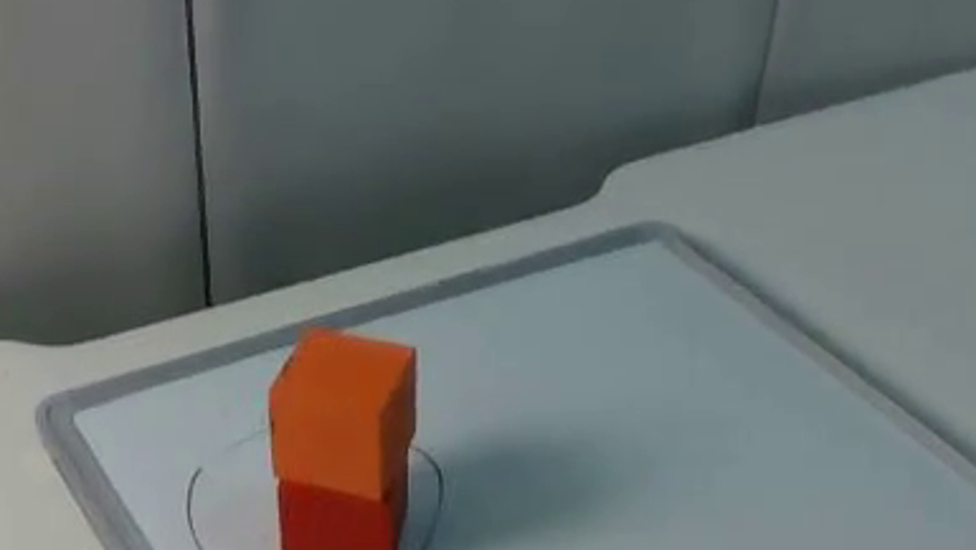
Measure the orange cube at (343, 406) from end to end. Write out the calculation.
Physical size ≈ 6.6 cm
Opposite edges: (326, 487), (358, 336)
Apparent size = √((358 - 326)² + (487 - 336)²) = 154 px
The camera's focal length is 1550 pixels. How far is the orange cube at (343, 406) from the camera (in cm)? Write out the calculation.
Depth = focal length × physical size / apparent size = 1550 × 6.6 / 154 = 66.4 cm
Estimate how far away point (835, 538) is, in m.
0.705
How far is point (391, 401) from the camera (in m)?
0.638
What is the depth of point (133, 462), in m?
0.764
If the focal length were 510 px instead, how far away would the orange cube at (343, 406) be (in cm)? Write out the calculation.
Depth = focal length × physical size / apparent size = 510 × 6.6 / 154 = 21.9 cm
